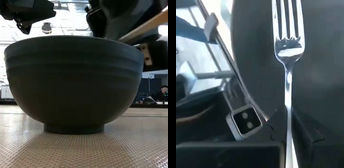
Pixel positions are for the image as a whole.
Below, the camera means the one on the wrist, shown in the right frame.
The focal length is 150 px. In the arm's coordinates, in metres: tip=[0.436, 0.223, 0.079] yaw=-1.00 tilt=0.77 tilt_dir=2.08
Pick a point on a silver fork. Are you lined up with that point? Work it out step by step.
Silver fork: at (288, 56)
Spot straight below the gripper: (335, 85)
Error right in the image ≈ -0.010 m
Error up in the image ≈ 0.038 m
Image right, in the arm's axes = (cos(yaw), sin(yaw)) = (cos(-1.00), sin(-1.00)) = (0.540, -0.841)
Image up, in the arm's axes = (-sin(yaw), cos(yaw)) = (0.841, 0.540)
Move = error right · image right + error up · image up = -0.010 · (0.540, -0.841) + 0.038 · (0.841, 0.540) = (0.027, 0.029) m
Goal = tip + move = (0.436, 0.223) + (0.027, 0.029) = (0.463, 0.252) m
Length of the move = √(0.027² + 0.029²) = 0.040 m
Lined up (within 0.02 m)? 0.040 ≥ 0.02, so no
